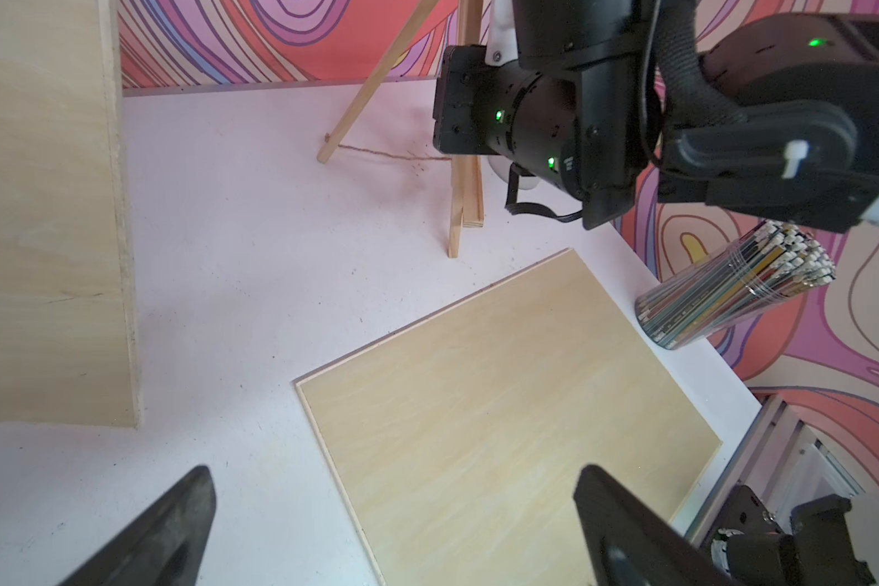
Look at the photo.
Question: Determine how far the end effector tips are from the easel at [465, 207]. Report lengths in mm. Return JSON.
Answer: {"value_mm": 372}

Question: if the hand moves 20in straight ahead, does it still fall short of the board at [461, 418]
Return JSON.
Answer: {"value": false}

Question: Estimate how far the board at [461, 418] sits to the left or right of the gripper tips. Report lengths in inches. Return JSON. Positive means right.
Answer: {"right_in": 2.6}

